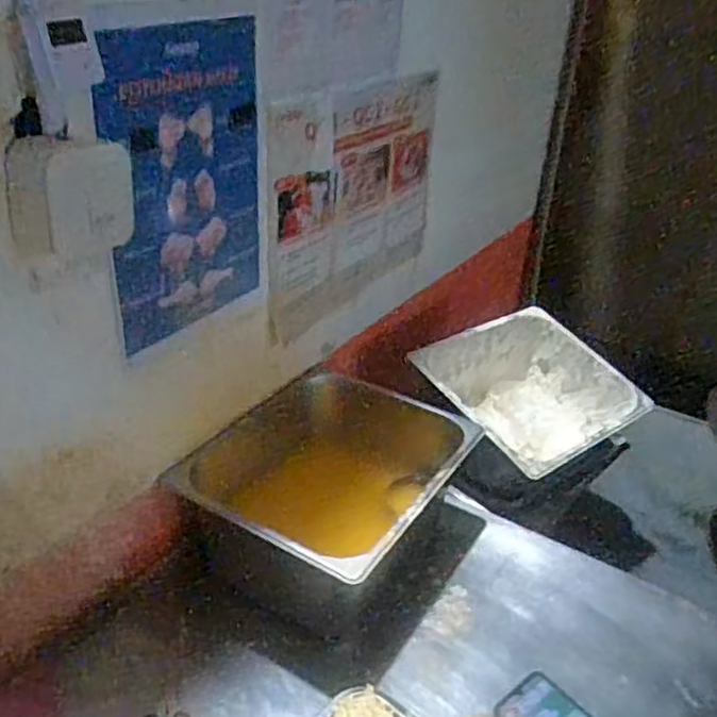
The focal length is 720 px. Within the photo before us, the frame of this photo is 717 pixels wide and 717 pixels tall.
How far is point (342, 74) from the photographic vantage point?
0.855m

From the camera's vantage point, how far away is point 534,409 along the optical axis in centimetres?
114.3

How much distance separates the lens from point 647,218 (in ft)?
4.917

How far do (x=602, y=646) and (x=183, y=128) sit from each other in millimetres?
704

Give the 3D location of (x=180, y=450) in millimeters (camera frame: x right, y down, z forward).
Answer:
(-201, 104, 814)

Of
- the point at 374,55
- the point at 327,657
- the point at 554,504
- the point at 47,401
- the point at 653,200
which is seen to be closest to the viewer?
the point at 47,401

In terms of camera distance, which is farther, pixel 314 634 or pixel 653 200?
pixel 653 200

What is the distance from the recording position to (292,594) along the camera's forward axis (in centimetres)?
81.3

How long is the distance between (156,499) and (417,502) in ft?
0.943

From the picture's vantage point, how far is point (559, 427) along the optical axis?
1.164 meters

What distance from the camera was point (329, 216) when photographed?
3.040 ft

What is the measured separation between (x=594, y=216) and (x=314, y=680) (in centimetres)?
117.8

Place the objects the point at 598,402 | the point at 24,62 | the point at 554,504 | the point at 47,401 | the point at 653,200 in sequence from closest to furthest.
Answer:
the point at 24,62
the point at 47,401
the point at 554,504
the point at 598,402
the point at 653,200

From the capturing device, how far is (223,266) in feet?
2.583

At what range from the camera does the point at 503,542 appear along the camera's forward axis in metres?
0.929

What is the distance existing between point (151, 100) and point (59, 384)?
0.868 ft

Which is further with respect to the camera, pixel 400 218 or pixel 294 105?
pixel 400 218

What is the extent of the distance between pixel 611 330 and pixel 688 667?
39.32 inches

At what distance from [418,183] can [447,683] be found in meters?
0.705

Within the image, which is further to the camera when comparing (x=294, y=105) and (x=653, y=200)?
(x=653, y=200)

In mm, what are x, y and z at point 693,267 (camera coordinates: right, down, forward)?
(681, -185, 1472)

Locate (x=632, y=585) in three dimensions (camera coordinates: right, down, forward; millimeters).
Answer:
(339, 281, 894)

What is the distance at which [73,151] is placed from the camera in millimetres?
570
